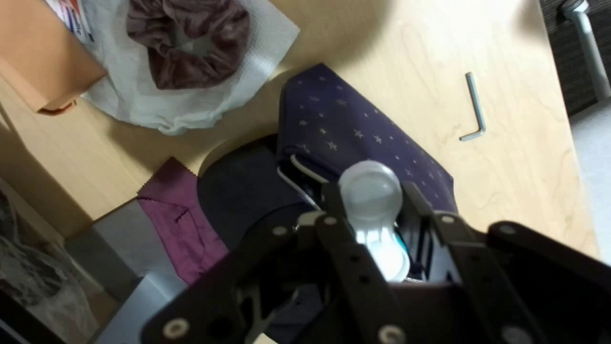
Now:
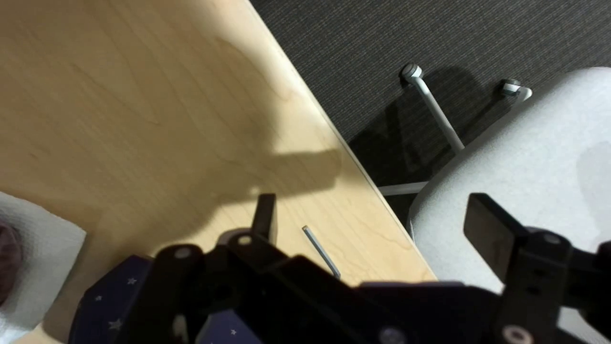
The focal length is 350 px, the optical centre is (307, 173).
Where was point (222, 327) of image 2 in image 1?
[383, 132]
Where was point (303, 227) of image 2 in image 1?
[467, 73]
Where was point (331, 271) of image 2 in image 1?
[477, 123]
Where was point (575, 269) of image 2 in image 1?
on the gripper
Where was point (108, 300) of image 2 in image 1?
[308, 85]
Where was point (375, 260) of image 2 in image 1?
[522, 124]
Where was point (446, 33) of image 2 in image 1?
out of view
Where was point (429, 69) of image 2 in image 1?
[597, 7]
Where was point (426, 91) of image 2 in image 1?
[588, 31]
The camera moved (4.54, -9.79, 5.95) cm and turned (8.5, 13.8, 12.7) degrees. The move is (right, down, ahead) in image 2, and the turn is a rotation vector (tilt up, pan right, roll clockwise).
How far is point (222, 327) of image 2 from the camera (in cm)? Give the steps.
In image 1: (383, 132)
Lens distortion: small
With the camera's turn undone = (383, 132) rotated by (-8.5, -13.8, -12.7) degrees = (293, 178)
Parallax in y = 178 - 327 = -149 px
Pixels from centre = 178 - 173 = 5 px
Depth = (focal length * move down - pixels from centre * move ahead) / parallax = (350 * (-9.79) - 5 * 5.95) / (-149) = (-3426.5 - 29.75) / (-149) = -3456.25 / (-149) = 23.2 cm
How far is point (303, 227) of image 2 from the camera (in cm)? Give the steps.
In image 1: (467, 73)
Lens distortion: small
With the camera's turn undone = (467, 73) rotated by (-8.5, -13.8, -12.7) degrees = (353, 111)
Parallax in y = 111 - 227 = -116 px
Pixels from centre = 111 - 173 = -62 px
Depth = (focal length * move down - pixels from centre * move ahead) / parallax = (350 * (-9.79) - (-62) * 5.95) / (-116) = (-3426.5 - (-368.9)) / (-116) = -3057.6 / (-116) = 26.4 cm
